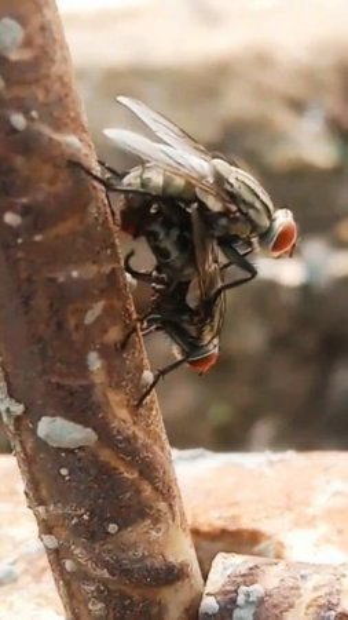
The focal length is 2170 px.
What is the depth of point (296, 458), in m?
0.128
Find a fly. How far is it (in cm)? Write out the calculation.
Pixel: (205, 185)
Edge pixels: (117, 99), (292, 251)
Apparent size = sqrt((292 - 117)**2 + (251 - 99)**2) = 232 px
Physical size ~ 1.1 cm
Depth = focal length * physical size / apparent size = 2170 * 1.1 / 232 = 10.3 cm
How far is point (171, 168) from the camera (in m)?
0.100
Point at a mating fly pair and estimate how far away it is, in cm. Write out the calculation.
Pixel: (190, 232)
Edge pixels: (162, 116), (215, 361)
Apparent size = sqrt((215 - 162)**2 + (361 - 116)**2) = 251 px
Physical size ~ 1.2 cm
Depth = focal length * physical size / apparent size = 2170 * 1.2 / 251 = 10.4 cm
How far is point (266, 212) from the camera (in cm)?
10.6
